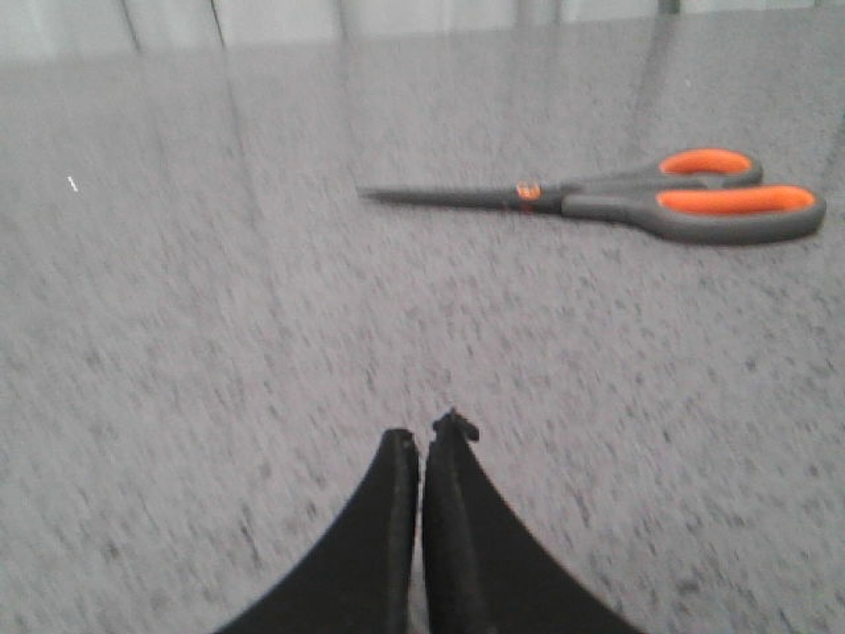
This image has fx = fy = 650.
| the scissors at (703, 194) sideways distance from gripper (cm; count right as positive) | 12.1 |
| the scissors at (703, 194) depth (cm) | 27.7 |
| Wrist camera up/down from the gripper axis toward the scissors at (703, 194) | up |
